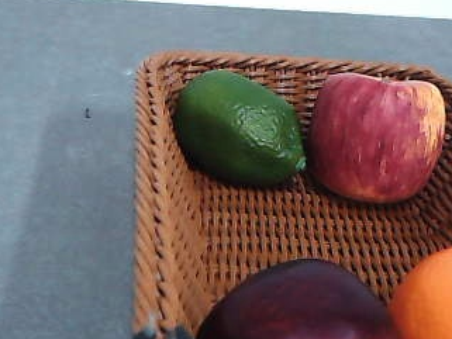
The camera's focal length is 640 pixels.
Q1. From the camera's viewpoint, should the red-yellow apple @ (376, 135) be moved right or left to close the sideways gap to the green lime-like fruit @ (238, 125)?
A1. Left

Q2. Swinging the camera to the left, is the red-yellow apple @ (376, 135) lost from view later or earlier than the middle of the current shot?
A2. Earlier

